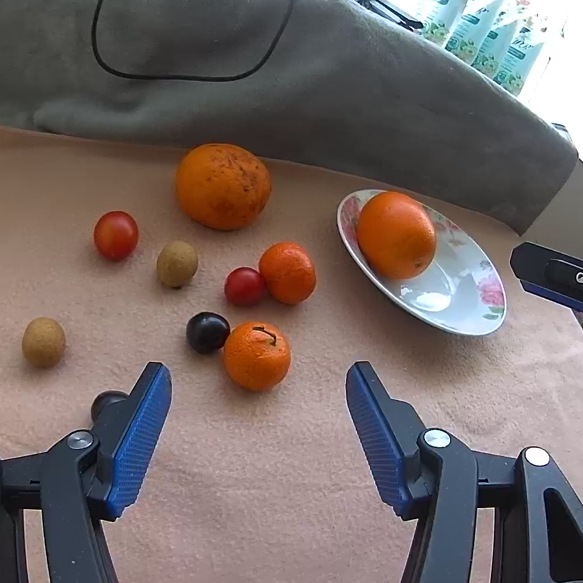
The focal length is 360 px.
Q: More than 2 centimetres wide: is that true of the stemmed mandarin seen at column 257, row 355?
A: Yes
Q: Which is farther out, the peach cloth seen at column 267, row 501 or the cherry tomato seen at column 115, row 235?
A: My answer is the cherry tomato.
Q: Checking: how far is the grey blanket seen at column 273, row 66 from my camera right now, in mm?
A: 278 millimetres, roughly.
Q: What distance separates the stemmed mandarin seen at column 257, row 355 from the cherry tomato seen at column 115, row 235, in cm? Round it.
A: About 12 centimetres apart.
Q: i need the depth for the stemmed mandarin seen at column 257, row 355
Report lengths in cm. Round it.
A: Depth: 18 centimetres.
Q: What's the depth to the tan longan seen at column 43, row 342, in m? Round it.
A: Looks like 0.15 metres.
